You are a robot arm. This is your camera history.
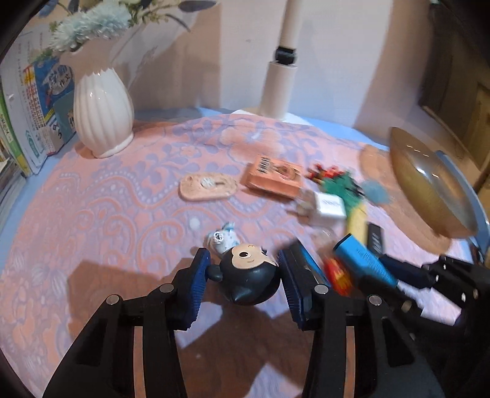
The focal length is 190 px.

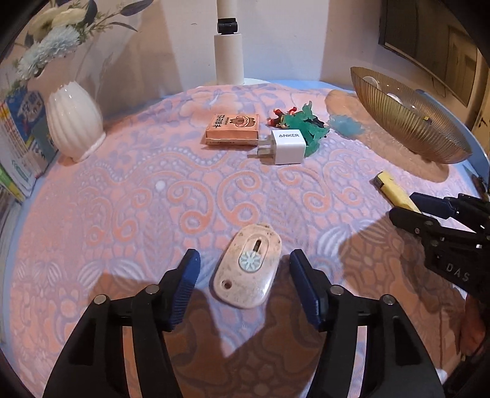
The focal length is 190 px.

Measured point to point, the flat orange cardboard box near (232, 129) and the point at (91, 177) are 0.182 meters apart.
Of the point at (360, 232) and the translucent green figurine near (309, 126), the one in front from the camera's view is the point at (360, 232).
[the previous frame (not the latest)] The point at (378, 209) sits 0.204 meters from the camera.
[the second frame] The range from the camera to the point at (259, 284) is 0.109 meters.
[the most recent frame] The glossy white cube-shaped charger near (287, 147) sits 0.156 meters from the camera.
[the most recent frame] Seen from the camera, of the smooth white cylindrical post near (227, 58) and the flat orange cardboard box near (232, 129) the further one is the smooth white cylindrical post.
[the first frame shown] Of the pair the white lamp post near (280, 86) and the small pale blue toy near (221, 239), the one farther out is the white lamp post.
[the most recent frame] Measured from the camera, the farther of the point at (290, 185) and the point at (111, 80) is the point at (111, 80).
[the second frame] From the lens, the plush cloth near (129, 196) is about 0.155 meters away.
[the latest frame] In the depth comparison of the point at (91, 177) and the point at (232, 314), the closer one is the point at (232, 314).
